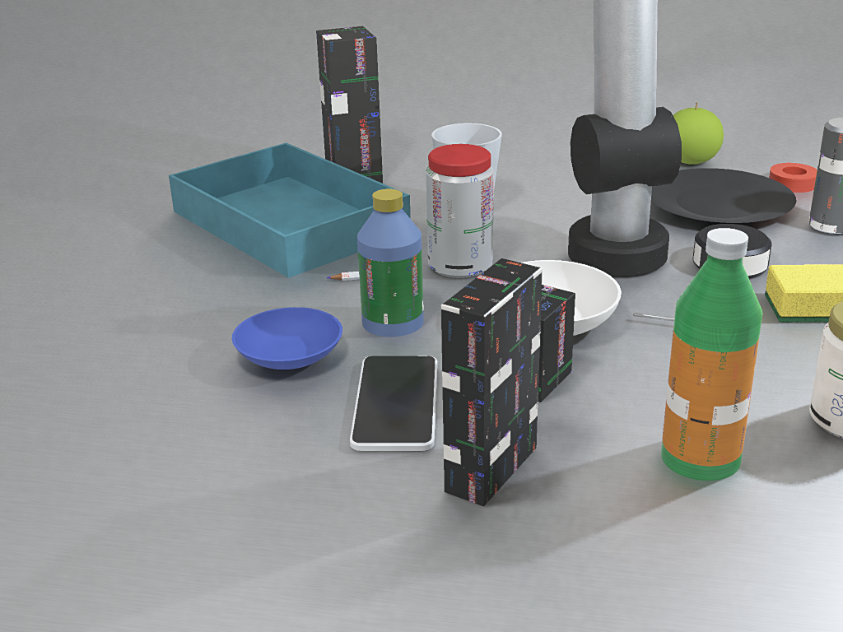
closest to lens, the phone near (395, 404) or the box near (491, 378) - The box
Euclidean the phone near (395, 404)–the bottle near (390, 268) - 15.7 centimetres
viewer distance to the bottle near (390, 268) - 106.3 centimetres
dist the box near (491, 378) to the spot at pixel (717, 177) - 76.8 centimetres
